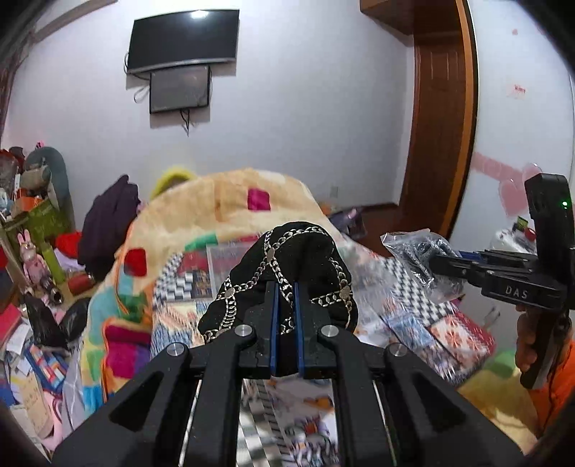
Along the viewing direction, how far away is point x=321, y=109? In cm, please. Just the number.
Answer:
151.2
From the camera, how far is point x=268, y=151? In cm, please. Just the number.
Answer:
153.0
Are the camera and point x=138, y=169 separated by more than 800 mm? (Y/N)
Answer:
Y
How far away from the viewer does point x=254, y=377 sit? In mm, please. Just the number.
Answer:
66
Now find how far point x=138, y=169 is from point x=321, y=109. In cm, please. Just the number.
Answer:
141.6
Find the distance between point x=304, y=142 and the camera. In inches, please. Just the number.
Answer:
62.9
